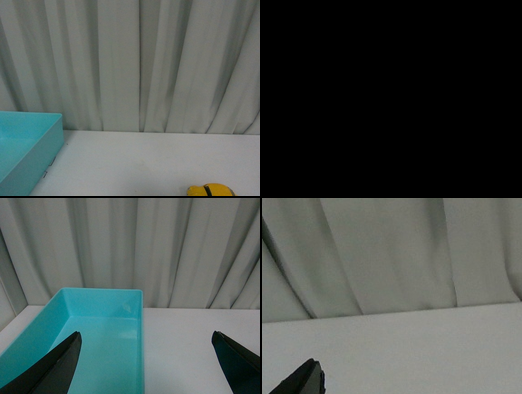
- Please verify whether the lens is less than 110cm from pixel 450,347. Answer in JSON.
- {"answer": true}
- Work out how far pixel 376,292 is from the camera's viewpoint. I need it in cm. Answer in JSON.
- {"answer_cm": 51.1}
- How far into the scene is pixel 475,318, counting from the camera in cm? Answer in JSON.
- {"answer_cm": 49.7}
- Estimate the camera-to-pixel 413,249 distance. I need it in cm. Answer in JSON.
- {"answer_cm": 44.8}
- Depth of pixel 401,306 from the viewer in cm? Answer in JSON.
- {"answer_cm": 52.8}
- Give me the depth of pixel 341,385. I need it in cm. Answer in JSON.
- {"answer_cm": 45.5}
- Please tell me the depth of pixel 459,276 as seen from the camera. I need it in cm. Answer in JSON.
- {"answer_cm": 46.4}
